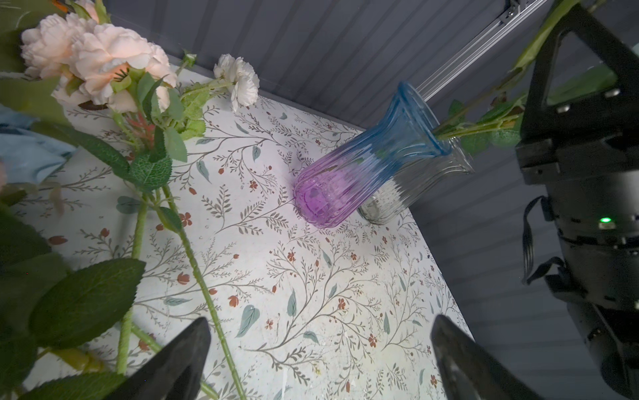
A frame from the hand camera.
Question: The white flower near (107, 50) is not as close as the purple-blue vase near (360, 160) to which side edge of the photo, left or right?
Answer: Right.

Question: Pushing the purple-blue vase near (360, 160) in a straight line until it touches the white flower near (107, 50): which way does the purple-blue vase near (360, 160) travel in the camera's view, right or left?
Answer: Left.

Question: If the gripper was sweeping leftward in the camera view to line up with the orange flower near (183, 278) and stopped now, which describes its error, stopped short or overshot?
Answer: Stopped short.

Question: Suppose the orange flower near (183, 278) and a cup placed at the exact middle of the image trade positions. Which way does the orange flower near (183, 278) travel, left or right?
Answer: Right.

